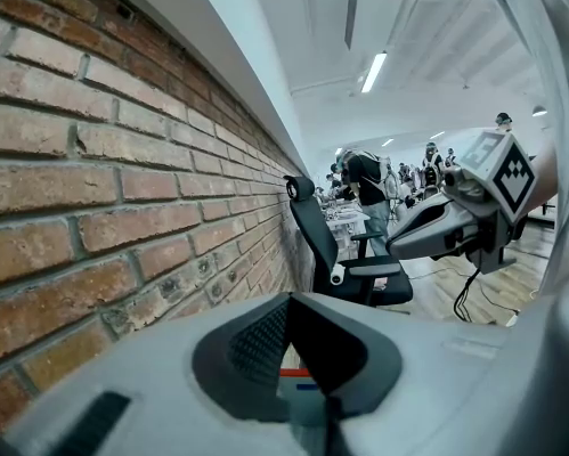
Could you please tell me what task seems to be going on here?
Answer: Unclear; people working with hand-held grippers, perhaps
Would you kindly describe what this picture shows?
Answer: A wide-angle view from a gripper shows a brick wall on the left, an office chair, another grey device with a black-and-white marker, and several people in a bright white room.
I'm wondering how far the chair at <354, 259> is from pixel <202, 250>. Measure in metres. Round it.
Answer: 1.22m
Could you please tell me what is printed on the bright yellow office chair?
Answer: The chair is black, not yellow, and no print is visible on it.
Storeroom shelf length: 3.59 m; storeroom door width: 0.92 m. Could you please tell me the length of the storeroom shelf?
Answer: 3.59 m
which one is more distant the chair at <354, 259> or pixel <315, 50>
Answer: pixel <315, 50>
